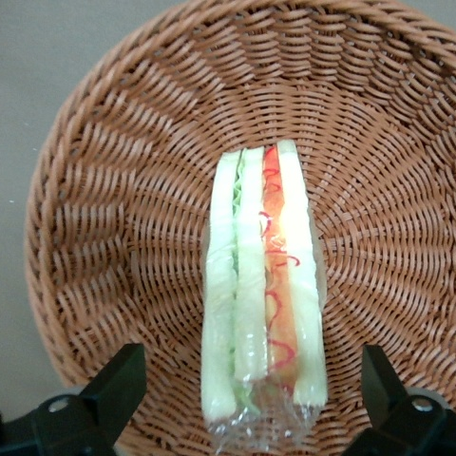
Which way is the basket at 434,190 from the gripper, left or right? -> Right.
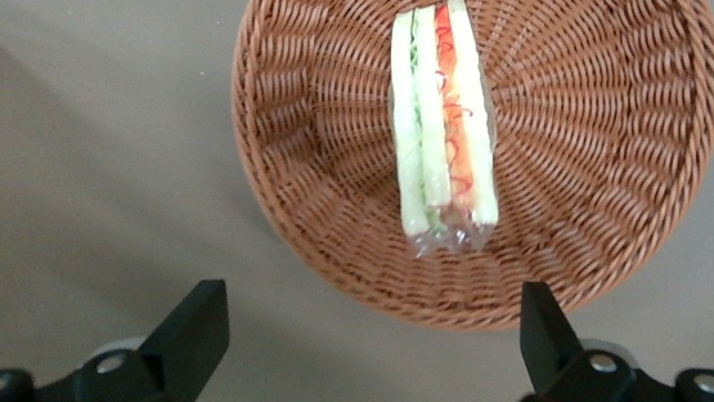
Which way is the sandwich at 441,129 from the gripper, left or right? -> Right.
